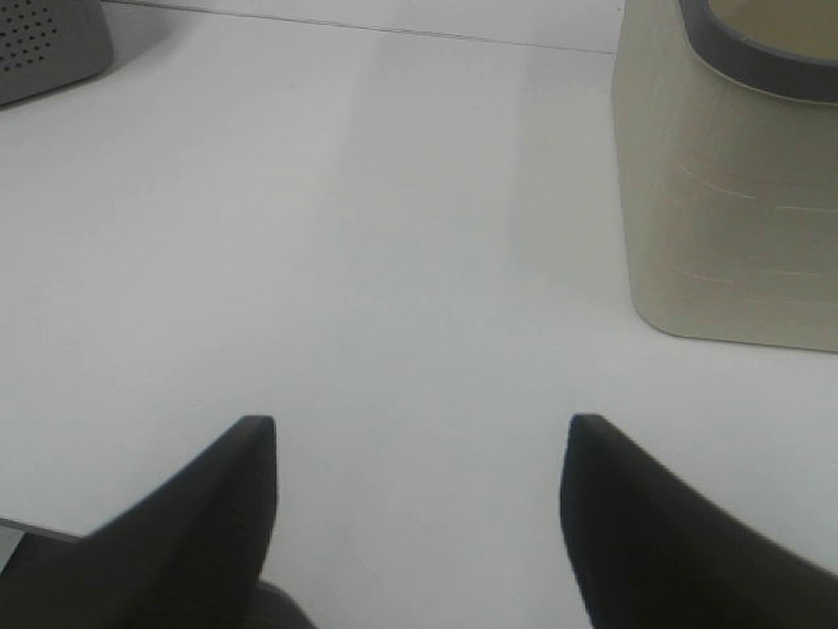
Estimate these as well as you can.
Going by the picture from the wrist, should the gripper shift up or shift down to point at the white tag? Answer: I'd say down.
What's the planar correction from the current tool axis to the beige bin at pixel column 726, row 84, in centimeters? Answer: 14.3cm right and 5.3cm up, roughly.
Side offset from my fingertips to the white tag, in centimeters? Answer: 21.8cm left, approximately.
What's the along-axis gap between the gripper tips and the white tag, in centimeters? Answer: Approximately 19.0cm.
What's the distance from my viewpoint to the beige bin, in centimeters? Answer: Roughly 30.0cm from the viewpoint.
